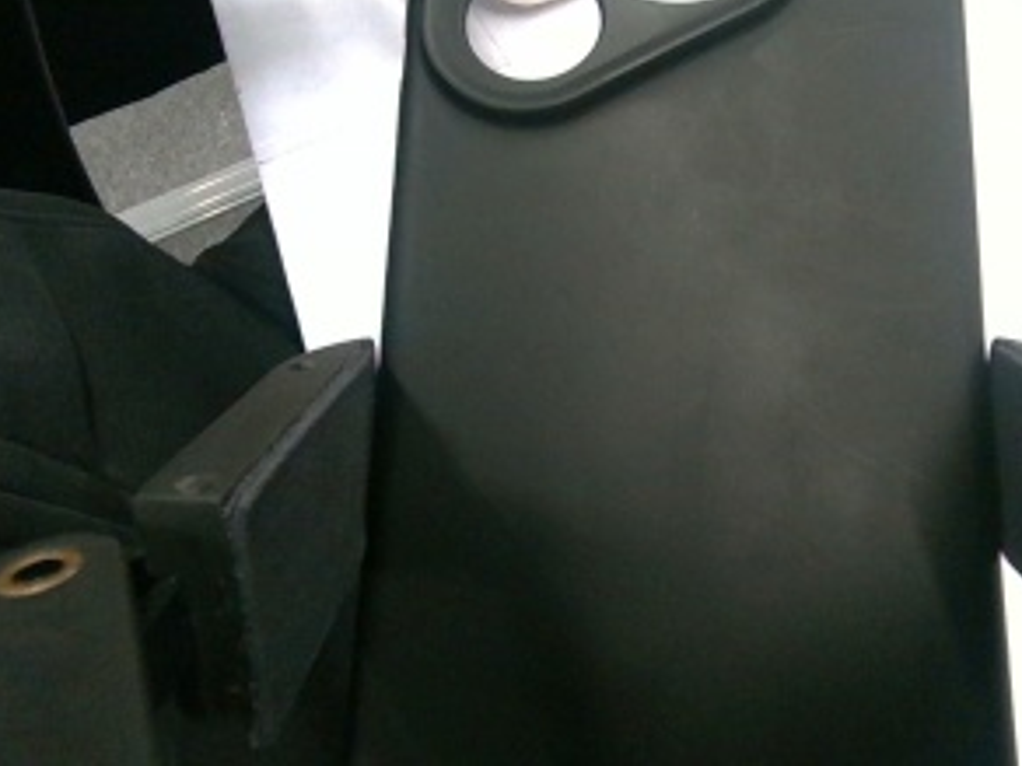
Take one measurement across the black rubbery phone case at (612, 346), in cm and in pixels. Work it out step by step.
Real span ≈ 6.9 cm
Edge pixels: (383, 346), (981, 346)
Span in the image = 981 − 383 = 598 px
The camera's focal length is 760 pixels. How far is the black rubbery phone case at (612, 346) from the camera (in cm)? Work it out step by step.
Depth = focal length × real span ÷ span in the image = 760 × 6.9 ÷ 598 = 8.8 cm
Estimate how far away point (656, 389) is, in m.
0.084
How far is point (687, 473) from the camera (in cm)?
8.2
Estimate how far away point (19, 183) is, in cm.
41.0
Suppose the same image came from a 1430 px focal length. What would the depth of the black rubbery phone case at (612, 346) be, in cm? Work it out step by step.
Depth = focal length × real span ÷ span in the image = 1430 × 6.9 ÷ 598 = 16.5 cm
